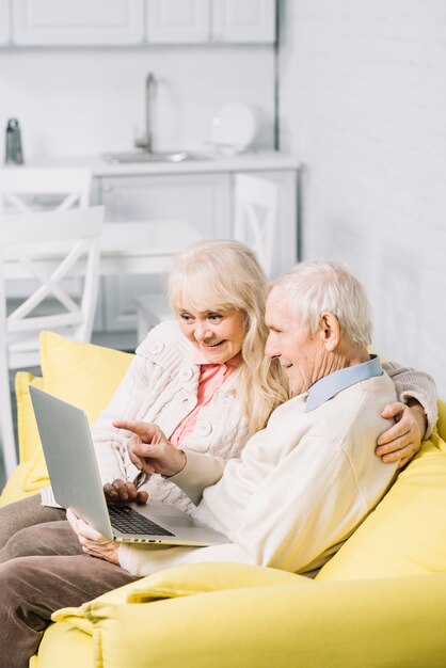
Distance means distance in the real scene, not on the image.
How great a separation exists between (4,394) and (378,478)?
6.93 ft

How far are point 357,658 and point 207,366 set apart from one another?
3.01 ft

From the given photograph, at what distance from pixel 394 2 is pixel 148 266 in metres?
1.37

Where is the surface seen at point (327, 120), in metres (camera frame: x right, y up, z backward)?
(0.49, 1.00, -5.07)

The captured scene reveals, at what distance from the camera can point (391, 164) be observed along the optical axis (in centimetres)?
420

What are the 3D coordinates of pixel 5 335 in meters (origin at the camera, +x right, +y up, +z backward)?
(-0.73, -0.01, -3.67)

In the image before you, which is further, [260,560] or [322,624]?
[260,560]

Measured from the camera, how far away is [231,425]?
2.17 m

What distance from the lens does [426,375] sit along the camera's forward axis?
2121mm

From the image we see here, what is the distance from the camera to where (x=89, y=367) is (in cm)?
273

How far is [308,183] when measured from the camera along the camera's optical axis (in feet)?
17.8

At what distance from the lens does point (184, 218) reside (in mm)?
5445

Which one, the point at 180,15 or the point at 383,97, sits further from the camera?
the point at 180,15

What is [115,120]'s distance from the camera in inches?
229

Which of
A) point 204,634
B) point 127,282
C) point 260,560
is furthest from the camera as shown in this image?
point 127,282

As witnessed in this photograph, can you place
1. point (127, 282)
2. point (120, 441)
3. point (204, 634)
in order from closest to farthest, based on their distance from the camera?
point (204, 634) → point (120, 441) → point (127, 282)

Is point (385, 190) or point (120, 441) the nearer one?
point (120, 441)

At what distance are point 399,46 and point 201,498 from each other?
98.7 inches

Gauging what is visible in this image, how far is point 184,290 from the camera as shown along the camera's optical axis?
2203 mm

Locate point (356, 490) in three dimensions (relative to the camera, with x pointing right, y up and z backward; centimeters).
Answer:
(22, -26, -178)

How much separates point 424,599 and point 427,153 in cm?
258

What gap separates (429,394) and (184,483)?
0.49 m

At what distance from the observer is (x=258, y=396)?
2160 millimetres
